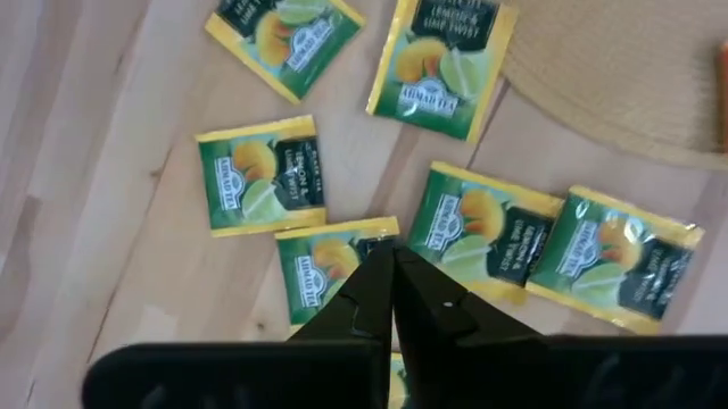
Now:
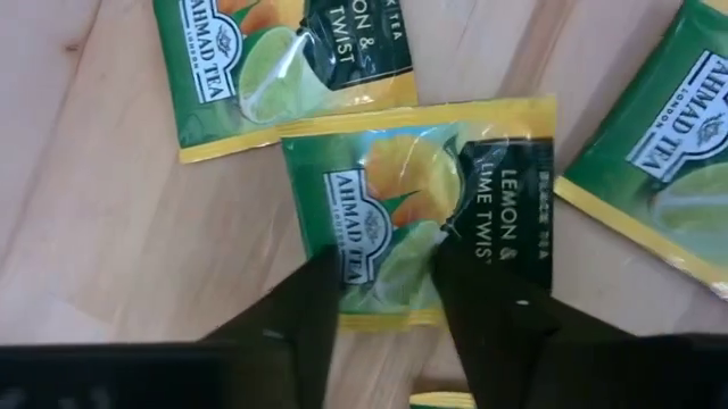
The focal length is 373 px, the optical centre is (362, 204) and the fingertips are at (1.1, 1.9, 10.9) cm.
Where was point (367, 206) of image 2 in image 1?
[315, 271]
